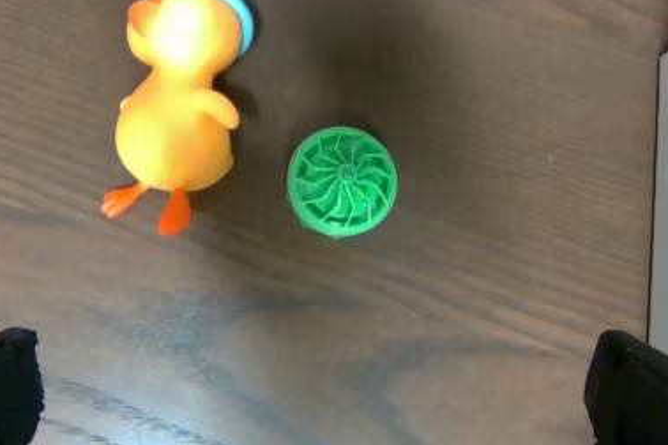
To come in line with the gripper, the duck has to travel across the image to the right.
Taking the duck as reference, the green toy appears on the right side in the photo.
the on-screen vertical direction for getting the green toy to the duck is up
